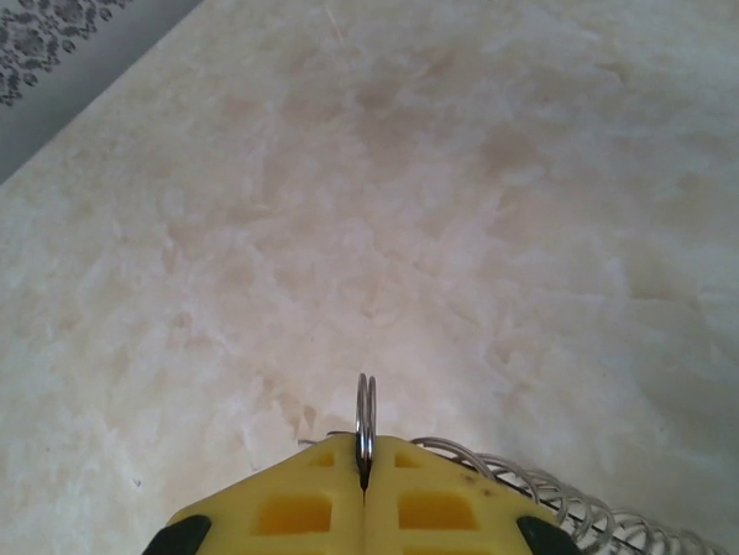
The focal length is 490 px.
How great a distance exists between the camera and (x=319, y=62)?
457mm

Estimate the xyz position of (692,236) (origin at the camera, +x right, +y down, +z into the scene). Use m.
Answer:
(0.176, -0.022, 0.264)

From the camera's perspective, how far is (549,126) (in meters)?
0.332

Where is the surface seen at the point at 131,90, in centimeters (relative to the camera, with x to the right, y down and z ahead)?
(-27.4, -21.5, 55.2)

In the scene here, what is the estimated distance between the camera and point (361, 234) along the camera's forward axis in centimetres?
33.9

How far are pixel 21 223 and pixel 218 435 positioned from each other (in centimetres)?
36.4

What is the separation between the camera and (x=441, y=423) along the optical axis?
0.850 ft

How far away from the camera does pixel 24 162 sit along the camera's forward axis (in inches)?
23.12

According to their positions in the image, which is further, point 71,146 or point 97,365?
point 71,146

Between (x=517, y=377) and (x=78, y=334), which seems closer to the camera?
(x=517, y=377)

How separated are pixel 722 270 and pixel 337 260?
0.724 ft

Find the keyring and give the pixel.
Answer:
(366, 410)

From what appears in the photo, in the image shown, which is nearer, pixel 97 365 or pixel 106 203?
pixel 97 365

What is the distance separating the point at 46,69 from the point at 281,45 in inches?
11.84

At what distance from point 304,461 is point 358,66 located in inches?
16.43

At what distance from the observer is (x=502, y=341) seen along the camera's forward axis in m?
0.270

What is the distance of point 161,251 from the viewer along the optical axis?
39.9 centimetres

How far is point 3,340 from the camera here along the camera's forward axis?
0.409m
